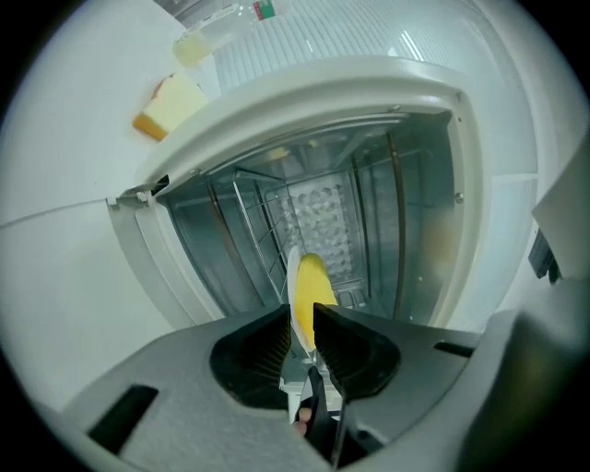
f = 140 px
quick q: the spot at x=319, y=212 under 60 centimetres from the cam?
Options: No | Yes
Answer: Yes
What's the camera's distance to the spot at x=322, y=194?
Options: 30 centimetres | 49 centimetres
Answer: 30 centimetres
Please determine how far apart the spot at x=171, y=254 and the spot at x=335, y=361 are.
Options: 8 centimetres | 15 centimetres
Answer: 15 centimetres
